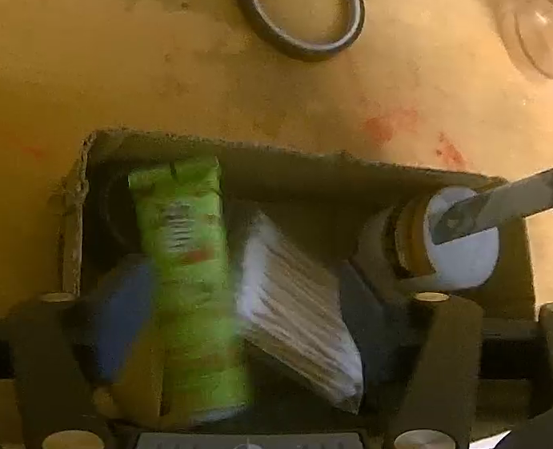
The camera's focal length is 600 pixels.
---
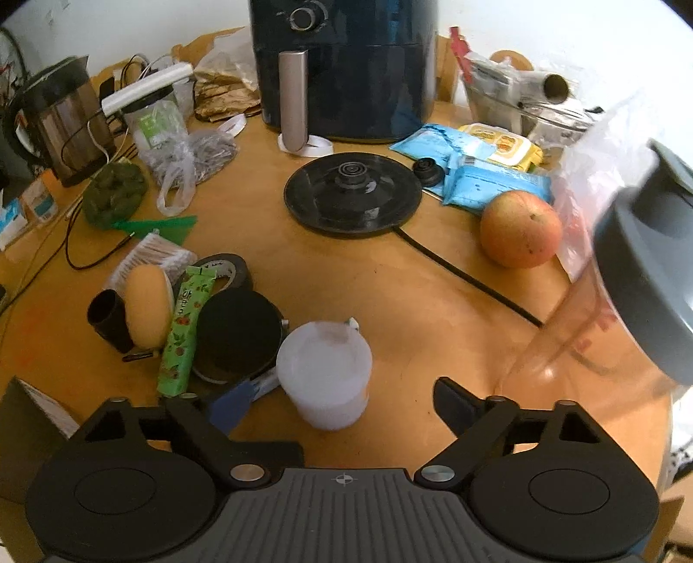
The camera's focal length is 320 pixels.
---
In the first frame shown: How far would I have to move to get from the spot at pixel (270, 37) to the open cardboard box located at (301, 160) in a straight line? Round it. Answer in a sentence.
distance from the spot at pixel (270, 37) to the open cardboard box located at (301, 160) is roughly 12 centimeters
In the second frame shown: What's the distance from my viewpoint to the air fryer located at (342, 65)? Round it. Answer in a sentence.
The distance from the camera to the air fryer located at (342, 65) is 32 centimeters.
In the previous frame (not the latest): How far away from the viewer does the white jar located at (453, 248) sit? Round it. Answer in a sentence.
Measured from the camera, the white jar located at (453, 248) is 28 centimeters away.
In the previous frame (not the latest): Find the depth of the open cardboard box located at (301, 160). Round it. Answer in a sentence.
From where the picture was taken, the open cardboard box located at (301, 160) is about 26 centimeters away.
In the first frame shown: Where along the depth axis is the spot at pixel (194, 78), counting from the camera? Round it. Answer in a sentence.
The spot at pixel (194, 78) appears at a camera distance of 32 centimeters.
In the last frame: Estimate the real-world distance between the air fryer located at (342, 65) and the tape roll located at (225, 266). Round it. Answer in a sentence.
As the crow flies, the air fryer located at (342, 65) to the tape roll located at (225, 266) is 28 centimeters.
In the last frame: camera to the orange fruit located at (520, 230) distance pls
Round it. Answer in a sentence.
In camera coordinates, the orange fruit located at (520, 230) has a depth of 24 centimeters.
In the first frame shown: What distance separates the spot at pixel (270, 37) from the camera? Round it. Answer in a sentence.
The camera depth at the spot at pixel (270, 37) is 34 centimeters.
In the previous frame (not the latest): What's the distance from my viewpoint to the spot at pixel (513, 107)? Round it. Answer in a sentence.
From where the picture was taken, the spot at pixel (513, 107) is about 45 centimeters away.
